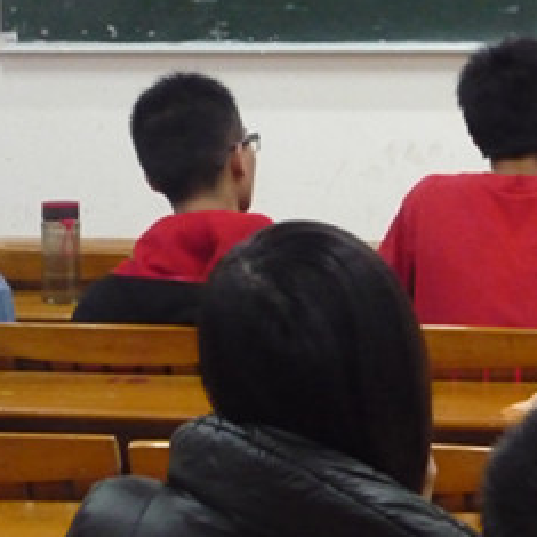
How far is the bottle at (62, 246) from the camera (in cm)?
506.0
